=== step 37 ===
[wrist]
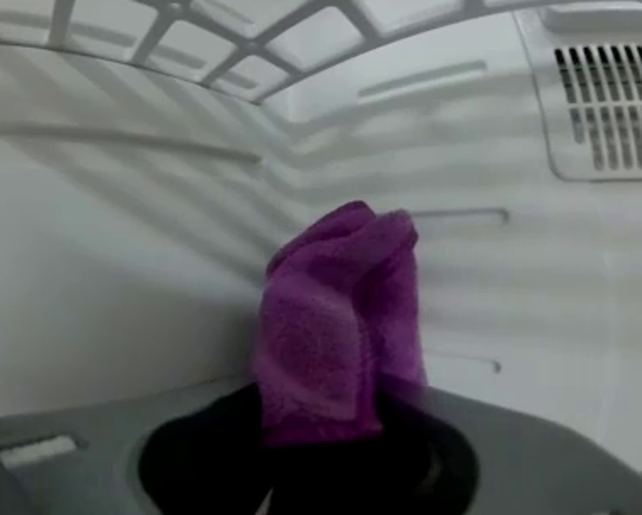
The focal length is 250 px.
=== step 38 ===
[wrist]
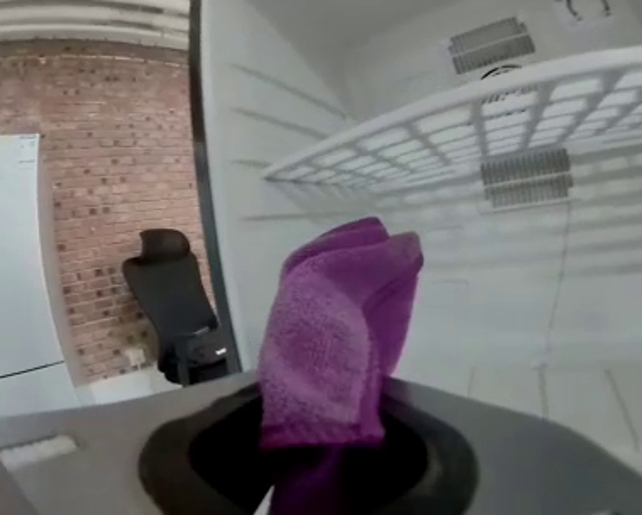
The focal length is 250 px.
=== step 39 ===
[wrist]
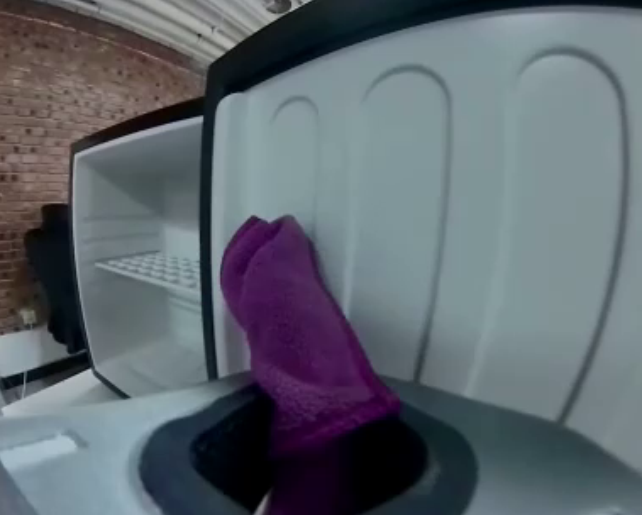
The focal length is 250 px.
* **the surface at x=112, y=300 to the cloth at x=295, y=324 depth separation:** 31.1 cm
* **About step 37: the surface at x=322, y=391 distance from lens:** 8.0 cm
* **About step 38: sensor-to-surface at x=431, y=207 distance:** 26.7 cm
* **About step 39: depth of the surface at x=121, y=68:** 126.2 cm
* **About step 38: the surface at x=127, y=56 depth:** 113.5 cm
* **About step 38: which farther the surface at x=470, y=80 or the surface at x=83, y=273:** the surface at x=83, y=273
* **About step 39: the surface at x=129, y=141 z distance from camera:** 25.3 cm
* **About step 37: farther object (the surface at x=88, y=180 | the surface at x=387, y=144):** the surface at x=387, y=144
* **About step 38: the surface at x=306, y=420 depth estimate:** 7.4 cm
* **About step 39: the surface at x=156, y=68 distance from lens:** 149.2 cm
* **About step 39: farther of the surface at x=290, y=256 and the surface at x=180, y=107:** the surface at x=180, y=107
